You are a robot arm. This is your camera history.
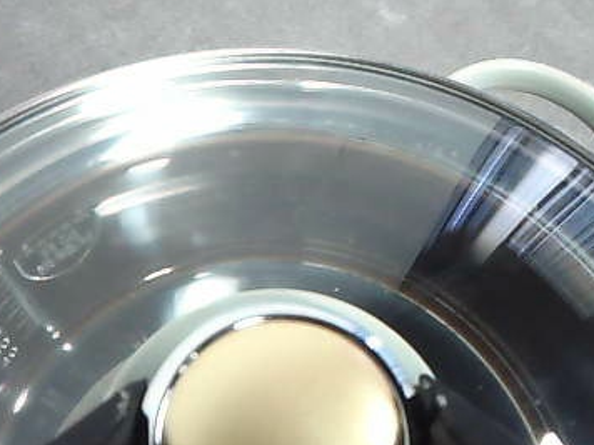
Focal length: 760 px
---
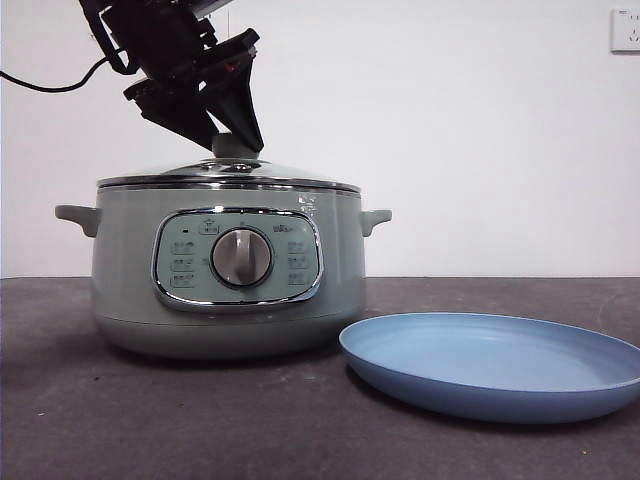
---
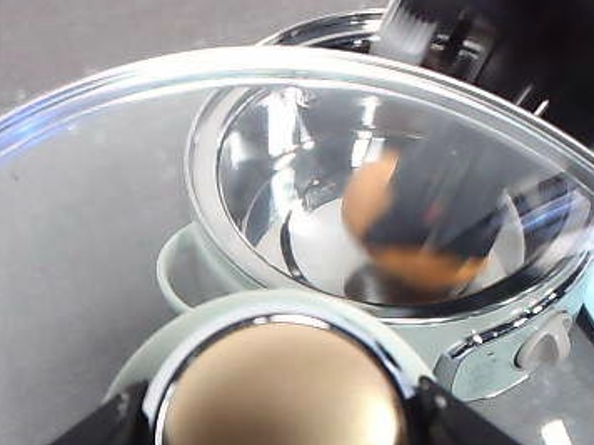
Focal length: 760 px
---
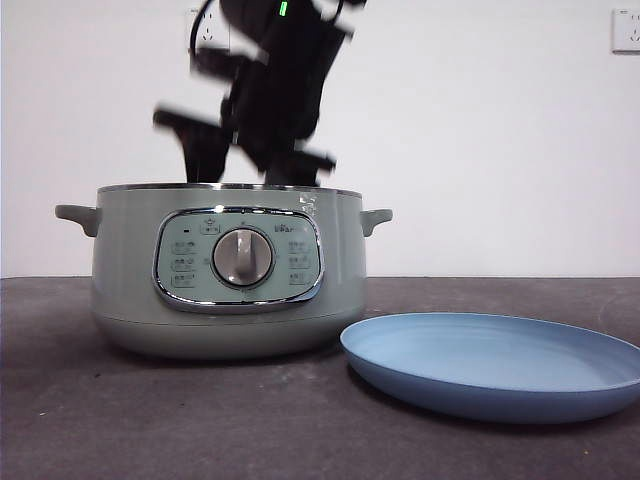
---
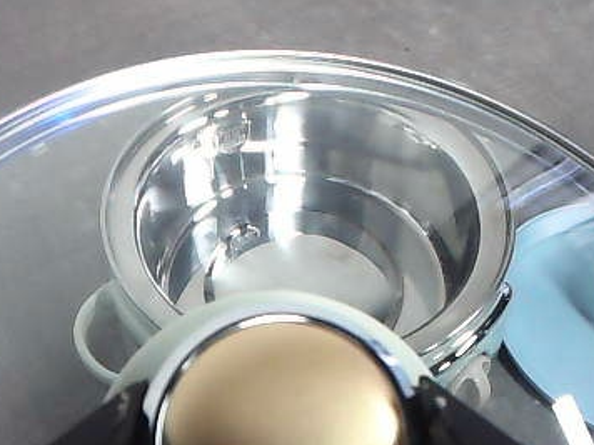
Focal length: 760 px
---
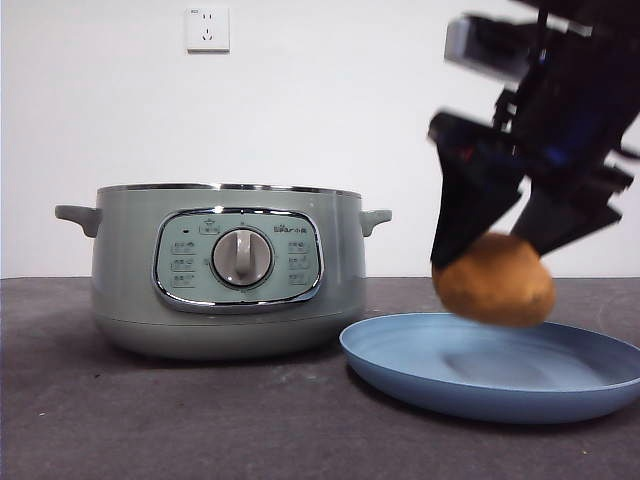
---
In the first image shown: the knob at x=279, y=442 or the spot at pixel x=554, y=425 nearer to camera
the knob at x=279, y=442
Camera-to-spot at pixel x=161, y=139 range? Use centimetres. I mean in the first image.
21.3 centimetres
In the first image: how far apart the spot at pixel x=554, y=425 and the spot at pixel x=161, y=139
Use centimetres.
13.9 centimetres
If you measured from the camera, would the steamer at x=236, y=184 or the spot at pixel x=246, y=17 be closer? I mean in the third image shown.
the steamer at x=236, y=184
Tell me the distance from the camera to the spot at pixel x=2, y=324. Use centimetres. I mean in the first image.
20.5 centimetres
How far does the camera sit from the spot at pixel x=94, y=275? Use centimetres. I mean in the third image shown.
55.5 centimetres
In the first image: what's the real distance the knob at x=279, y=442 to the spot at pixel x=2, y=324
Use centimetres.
12.5 centimetres
